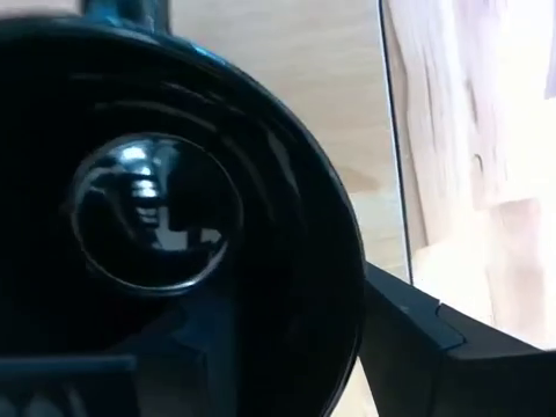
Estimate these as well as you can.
range to pixel column 447, row 309 ... 7.5 centimeters.
larger camera distance pixel column 519, row 319 or pixel column 249, row 53 ... Pixel column 519, row 319.
line length pixel column 526, row 257 to pixel column 519, row 319 ... 4.1 centimeters.
pixel column 377, row 174 depth ... 19.9 centimeters.
measured depth of pixel column 399, row 190 ... 20.3 centimeters.
